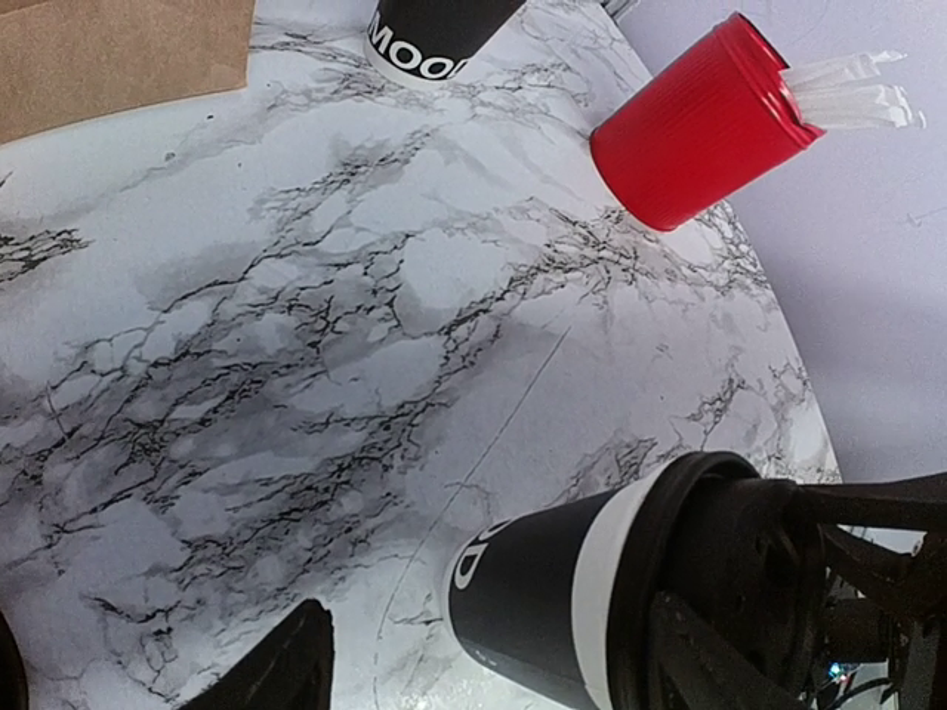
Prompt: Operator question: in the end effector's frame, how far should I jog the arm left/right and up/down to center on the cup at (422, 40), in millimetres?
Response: 35 mm to the left; 152 mm up

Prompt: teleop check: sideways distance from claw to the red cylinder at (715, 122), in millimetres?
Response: 149 mm to the right

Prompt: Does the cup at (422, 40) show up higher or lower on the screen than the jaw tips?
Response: higher

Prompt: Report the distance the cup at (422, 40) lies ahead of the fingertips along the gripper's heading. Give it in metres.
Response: roughly 0.226 m

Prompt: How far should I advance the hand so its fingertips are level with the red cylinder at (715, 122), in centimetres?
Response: roughly 25.2 cm

